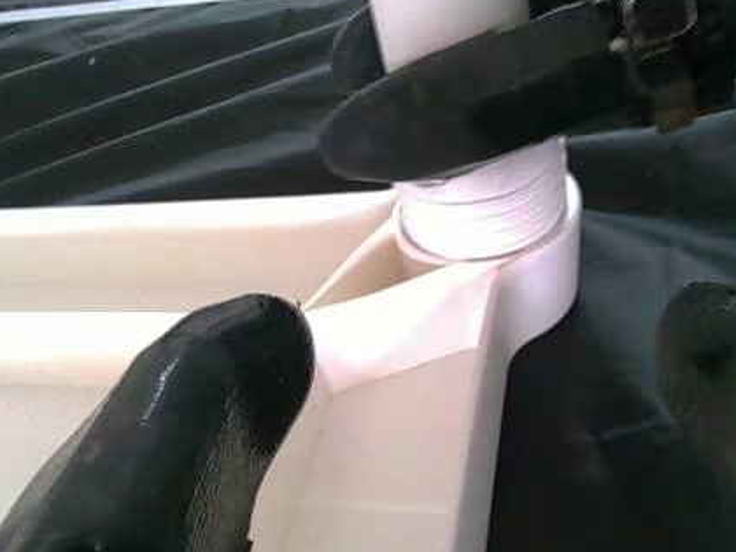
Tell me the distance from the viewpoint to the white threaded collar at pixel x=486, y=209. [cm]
20.8

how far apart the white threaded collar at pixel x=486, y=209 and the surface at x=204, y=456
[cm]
15.4

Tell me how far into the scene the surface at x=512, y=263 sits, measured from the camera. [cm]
22.1

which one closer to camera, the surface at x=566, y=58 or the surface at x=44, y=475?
surface at x=44, y=475

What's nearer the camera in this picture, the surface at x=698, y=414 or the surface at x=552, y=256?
surface at x=698, y=414

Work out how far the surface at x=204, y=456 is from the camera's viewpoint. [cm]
6.7

